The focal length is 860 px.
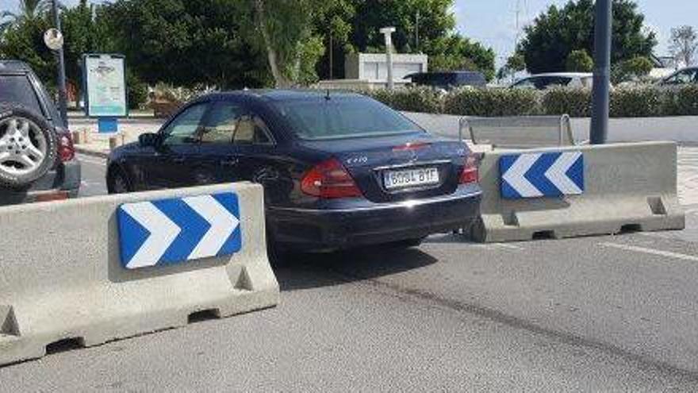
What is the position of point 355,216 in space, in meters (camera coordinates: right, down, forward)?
(0.05, 0.15, 6.52)

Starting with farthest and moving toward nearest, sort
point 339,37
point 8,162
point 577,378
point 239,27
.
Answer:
point 339,37
point 239,27
point 8,162
point 577,378

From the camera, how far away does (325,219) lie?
257 inches

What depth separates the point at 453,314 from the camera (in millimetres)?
5906

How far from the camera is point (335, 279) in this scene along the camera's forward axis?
7090 millimetres

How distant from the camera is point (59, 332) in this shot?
5.28 m

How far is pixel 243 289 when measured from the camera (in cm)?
609

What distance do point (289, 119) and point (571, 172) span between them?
2994mm

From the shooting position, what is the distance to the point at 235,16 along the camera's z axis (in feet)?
110

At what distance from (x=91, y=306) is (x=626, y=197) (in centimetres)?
556

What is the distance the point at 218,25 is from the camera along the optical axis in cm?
3800

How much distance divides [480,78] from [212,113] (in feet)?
89.4

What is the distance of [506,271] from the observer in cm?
713

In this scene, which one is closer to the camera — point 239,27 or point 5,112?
point 5,112

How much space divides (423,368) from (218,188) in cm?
203

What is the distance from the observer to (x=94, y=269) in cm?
548

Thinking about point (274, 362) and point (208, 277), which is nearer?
point (274, 362)

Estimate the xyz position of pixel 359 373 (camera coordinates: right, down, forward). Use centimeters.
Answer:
(6, 98, 476)

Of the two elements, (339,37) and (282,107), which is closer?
(282,107)

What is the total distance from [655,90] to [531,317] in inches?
649

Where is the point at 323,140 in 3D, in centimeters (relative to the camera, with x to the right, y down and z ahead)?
(-21, -46, 698)

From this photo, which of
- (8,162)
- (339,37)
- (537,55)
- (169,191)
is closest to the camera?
(169,191)

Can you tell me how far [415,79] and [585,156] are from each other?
2797 centimetres
